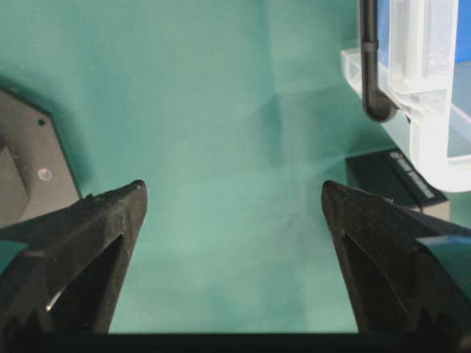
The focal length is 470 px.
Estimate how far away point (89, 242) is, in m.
0.116
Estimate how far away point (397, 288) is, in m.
0.104
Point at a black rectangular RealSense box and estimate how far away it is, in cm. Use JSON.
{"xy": [383, 173], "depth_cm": 39.3}
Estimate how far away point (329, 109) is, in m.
0.395
